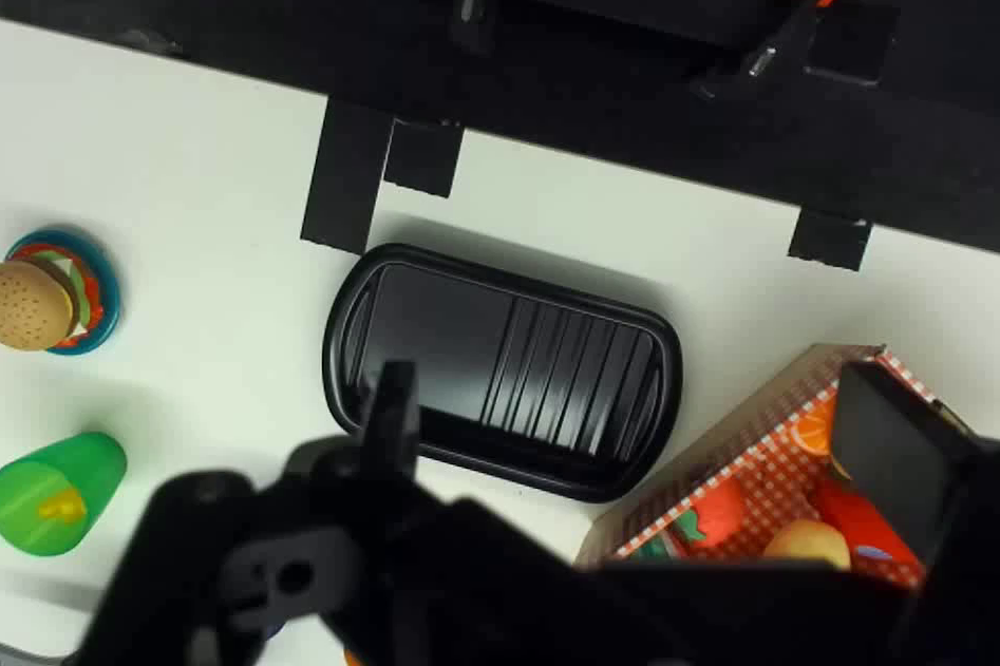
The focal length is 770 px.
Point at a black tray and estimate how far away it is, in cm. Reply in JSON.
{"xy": [547, 361], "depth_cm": 58.1}
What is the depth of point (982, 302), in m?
0.538
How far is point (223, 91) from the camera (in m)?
0.563
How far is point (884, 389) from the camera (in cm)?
14.0
